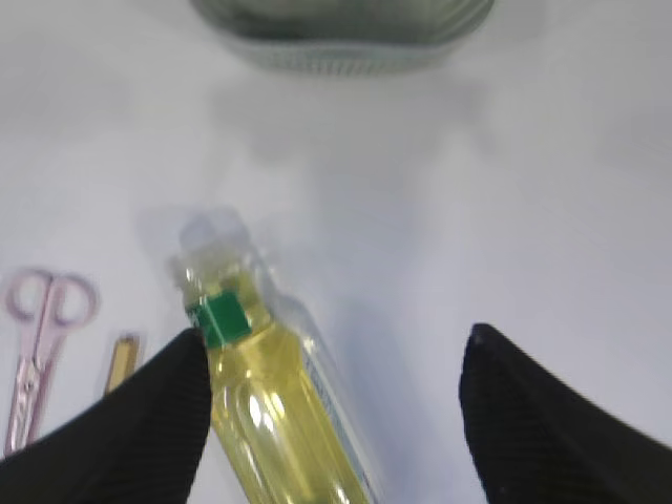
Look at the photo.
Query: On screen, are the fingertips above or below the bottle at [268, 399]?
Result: above
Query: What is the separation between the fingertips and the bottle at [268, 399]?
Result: 0.168 m
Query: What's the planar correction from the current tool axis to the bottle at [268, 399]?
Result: 0.033 m to the left; 0.120 m down
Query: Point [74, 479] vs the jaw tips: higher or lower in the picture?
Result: lower
